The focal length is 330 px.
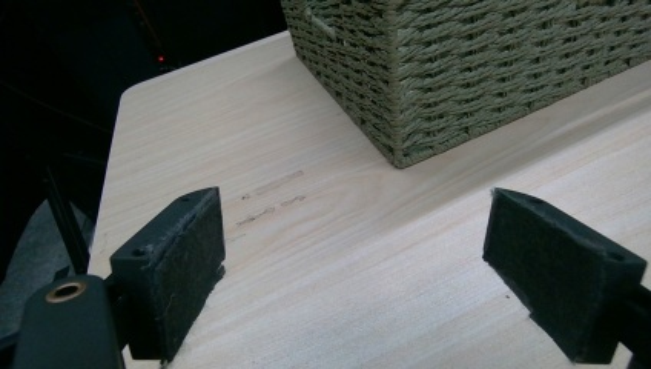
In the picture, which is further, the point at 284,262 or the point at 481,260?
the point at 284,262

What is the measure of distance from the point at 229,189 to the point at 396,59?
0.16 meters

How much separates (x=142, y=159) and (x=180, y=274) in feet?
1.00

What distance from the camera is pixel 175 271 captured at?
0.231ft

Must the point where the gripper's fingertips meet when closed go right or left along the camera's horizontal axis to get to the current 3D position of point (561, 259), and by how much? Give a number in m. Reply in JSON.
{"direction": "right", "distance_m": 0.044}

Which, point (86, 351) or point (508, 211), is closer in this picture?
point (86, 351)

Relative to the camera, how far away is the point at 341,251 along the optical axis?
0.683ft

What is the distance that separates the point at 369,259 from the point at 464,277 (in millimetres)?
53

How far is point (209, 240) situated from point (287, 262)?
13.0cm

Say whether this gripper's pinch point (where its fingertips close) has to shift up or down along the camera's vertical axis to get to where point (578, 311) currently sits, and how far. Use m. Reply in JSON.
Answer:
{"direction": "down", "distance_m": 0.020}

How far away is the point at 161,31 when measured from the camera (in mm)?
1101

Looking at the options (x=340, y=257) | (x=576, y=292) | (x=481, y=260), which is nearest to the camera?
(x=576, y=292)

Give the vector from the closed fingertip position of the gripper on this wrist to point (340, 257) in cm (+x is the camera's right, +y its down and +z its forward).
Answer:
(-0.1, 3.7, 9.1)

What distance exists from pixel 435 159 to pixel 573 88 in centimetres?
12.8

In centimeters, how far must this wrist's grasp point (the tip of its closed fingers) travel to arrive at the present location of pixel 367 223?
10.8

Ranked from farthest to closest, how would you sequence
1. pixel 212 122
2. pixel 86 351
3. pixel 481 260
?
pixel 212 122 > pixel 481 260 > pixel 86 351

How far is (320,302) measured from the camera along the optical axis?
18.7cm

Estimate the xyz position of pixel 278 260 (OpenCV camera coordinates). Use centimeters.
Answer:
(-3.0, 4.8, 21.3)

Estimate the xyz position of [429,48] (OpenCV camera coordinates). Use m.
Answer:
(0.061, -0.081, 0.197)

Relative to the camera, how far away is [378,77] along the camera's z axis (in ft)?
0.71

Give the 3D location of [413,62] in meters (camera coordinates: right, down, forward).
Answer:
(0.053, -0.073, 0.199)

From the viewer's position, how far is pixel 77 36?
3.268ft

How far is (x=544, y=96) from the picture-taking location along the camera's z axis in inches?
9.96

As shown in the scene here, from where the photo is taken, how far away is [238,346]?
0.18 metres

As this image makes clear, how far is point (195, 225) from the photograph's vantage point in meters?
0.08

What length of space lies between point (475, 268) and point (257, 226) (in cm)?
14.3

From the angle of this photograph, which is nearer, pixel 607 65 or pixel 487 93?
pixel 487 93
